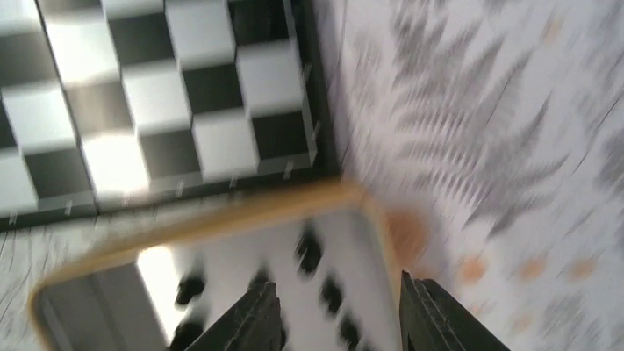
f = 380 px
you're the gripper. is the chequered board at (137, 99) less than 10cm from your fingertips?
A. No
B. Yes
A

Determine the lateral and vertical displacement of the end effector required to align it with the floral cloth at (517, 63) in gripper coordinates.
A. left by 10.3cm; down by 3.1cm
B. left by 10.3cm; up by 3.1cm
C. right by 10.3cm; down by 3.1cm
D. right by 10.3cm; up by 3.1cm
D

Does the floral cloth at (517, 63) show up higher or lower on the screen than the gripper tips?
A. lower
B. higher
B

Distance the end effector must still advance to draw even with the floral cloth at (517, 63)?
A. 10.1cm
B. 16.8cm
B

